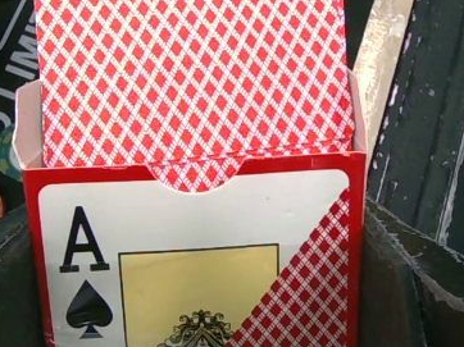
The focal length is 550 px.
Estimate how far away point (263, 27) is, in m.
0.113
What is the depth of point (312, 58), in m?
0.113
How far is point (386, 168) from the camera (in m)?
0.416
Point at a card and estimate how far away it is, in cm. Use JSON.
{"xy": [171, 263], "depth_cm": 10.5}
